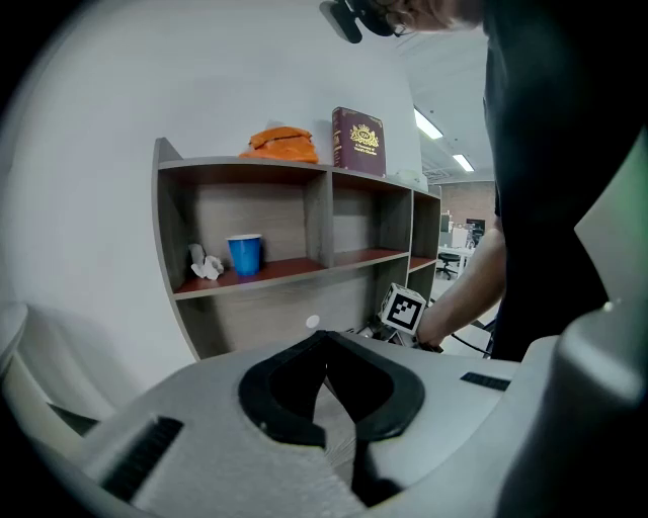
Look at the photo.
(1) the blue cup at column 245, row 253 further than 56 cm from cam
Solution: no
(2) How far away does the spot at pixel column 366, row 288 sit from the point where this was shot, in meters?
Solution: 0.602
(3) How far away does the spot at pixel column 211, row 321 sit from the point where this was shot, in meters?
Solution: 0.343
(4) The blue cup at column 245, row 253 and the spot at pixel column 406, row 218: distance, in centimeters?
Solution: 47.9
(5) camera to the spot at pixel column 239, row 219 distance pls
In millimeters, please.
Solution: 341
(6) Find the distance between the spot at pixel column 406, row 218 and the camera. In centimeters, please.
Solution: 46.3
